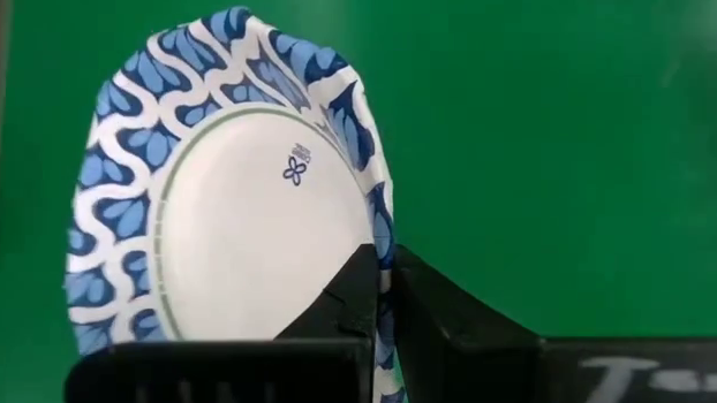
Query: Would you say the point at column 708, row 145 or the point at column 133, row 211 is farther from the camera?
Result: The point at column 708, row 145.
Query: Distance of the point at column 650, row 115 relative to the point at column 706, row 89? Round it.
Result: 4 cm.
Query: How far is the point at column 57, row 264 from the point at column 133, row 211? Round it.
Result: 18 cm.
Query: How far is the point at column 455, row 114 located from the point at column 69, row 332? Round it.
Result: 29 cm.
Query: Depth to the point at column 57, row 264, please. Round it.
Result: 25 cm.
